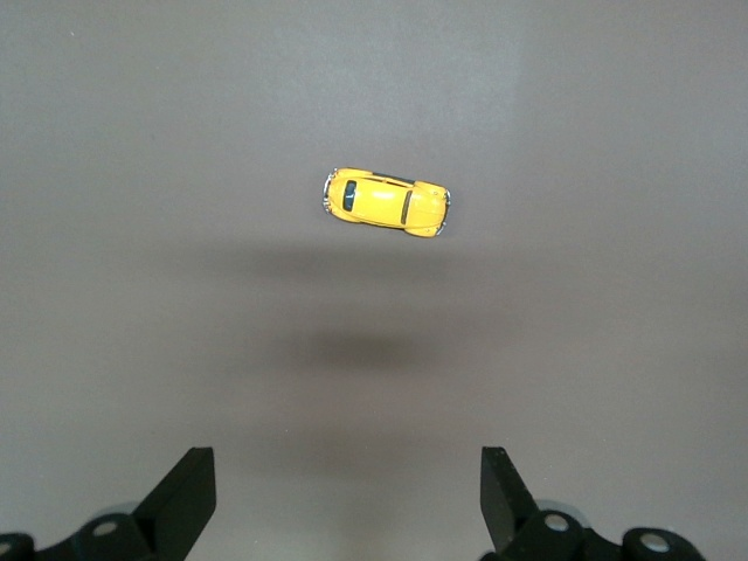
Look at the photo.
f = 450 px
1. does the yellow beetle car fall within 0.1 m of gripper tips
No
